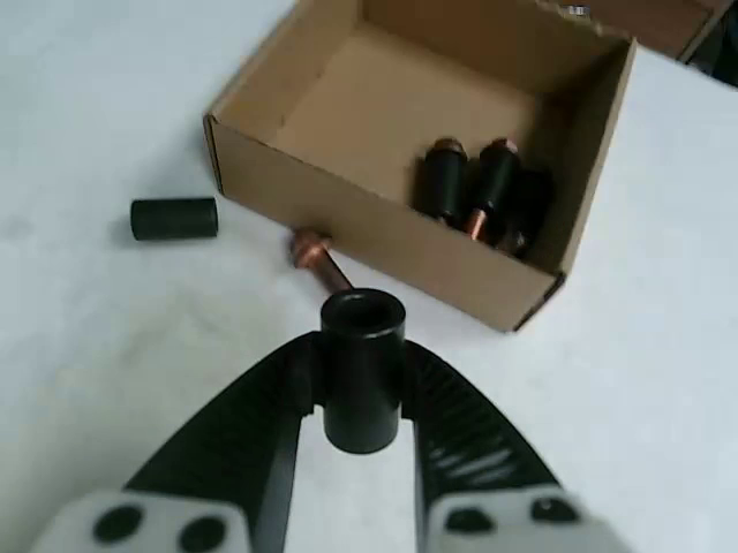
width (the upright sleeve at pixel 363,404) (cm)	2.0
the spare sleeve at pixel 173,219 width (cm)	1.8
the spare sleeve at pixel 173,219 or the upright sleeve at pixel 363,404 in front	upright sleeve
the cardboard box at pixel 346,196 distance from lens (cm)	21.0
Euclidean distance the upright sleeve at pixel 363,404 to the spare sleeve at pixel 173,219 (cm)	14.1
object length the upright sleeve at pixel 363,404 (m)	0.044
